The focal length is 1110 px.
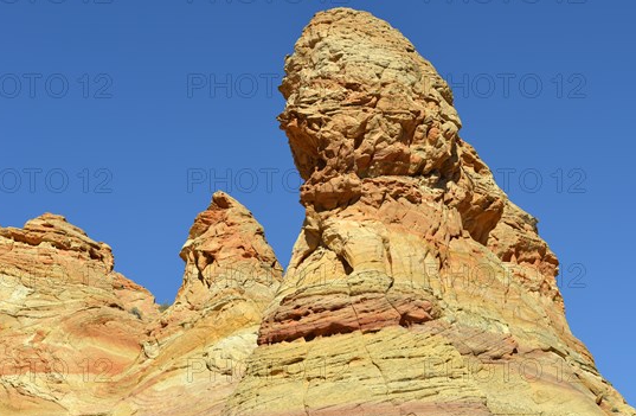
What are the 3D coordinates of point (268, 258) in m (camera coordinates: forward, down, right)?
(44.32, 2.04, -1.99)

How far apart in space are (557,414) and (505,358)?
183cm

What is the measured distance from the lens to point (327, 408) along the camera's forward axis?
23.1 metres

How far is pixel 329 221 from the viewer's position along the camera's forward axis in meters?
28.9

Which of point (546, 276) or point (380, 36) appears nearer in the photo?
point (380, 36)

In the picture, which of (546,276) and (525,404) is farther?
(546,276)

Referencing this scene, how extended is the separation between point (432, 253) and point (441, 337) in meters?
4.30

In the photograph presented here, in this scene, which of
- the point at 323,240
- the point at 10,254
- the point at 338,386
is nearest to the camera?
the point at 338,386

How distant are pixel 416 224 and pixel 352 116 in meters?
3.36

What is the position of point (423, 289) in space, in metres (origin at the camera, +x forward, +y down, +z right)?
(26.46, 1.95, 2.52)

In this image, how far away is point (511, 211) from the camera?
40786 millimetres

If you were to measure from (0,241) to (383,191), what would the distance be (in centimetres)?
2445

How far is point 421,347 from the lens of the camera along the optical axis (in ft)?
79.5

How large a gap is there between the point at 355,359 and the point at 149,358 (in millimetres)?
17459

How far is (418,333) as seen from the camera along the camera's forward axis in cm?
2486

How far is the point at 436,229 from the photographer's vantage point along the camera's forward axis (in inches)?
1169

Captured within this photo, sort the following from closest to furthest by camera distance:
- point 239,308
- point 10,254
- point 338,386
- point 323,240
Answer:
point 338,386, point 323,240, point 239,308, point 10,254

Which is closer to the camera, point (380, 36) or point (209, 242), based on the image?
point (380, 36)

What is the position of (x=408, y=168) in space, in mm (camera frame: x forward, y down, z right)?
(29989, -1058, 2435)

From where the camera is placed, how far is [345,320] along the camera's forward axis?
998 inches

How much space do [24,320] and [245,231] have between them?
9405 millimetres

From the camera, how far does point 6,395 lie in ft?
129

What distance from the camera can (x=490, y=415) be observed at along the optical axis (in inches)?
896
